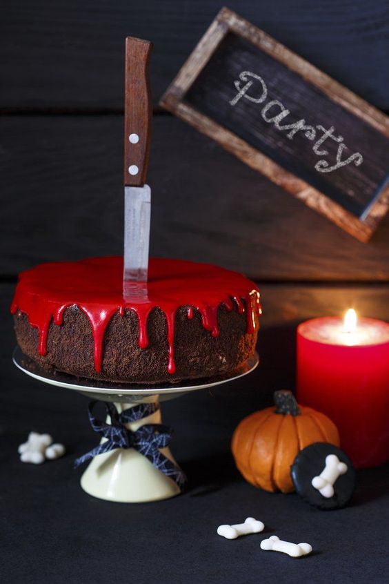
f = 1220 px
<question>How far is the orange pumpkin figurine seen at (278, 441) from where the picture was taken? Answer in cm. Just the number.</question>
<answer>90.5</answer>
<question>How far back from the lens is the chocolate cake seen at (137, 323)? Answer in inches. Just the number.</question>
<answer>32.3</answer>
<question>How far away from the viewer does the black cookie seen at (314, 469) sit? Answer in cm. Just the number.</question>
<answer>88.4</answer>
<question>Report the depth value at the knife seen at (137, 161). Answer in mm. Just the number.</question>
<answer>858</answer>
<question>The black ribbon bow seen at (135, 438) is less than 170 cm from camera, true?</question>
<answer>Yes</answer>
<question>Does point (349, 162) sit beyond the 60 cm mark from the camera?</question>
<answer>Yes</answer>
